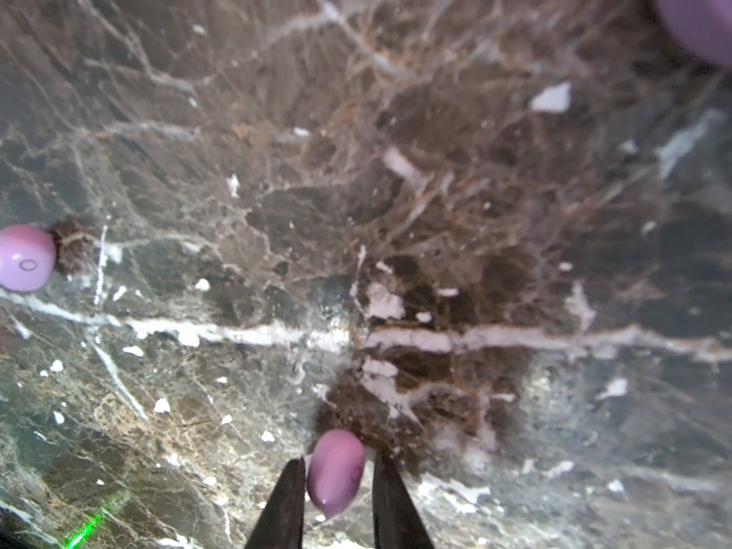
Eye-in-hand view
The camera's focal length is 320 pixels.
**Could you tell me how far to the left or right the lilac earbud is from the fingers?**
For the lilac earbud: 0.1 cm right.

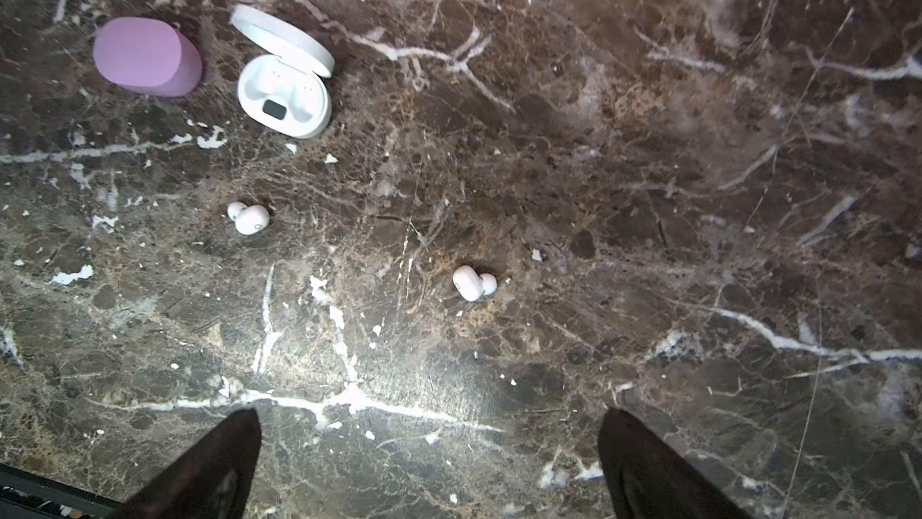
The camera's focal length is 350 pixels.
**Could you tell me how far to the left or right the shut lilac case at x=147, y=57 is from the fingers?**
For the shut lilac case: 17.2 cm left.

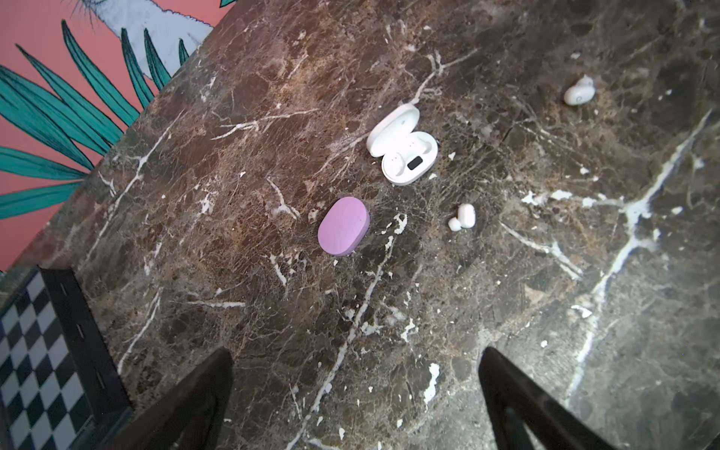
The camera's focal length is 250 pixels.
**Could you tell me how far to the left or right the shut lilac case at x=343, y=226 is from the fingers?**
For the shut lilac case: 0.6 cm left.

